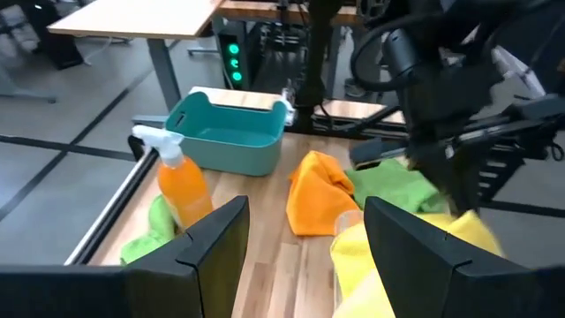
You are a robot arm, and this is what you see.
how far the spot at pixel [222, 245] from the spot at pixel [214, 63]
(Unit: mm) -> 3176 mm
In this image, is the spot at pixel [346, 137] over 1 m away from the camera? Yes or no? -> no
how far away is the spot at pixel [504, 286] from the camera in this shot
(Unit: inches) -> 1.9 in
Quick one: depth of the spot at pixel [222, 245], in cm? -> 7.2 cm
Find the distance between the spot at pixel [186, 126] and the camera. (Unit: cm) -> 76.0 cm
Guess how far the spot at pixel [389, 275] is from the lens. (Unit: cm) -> 8.7 cm
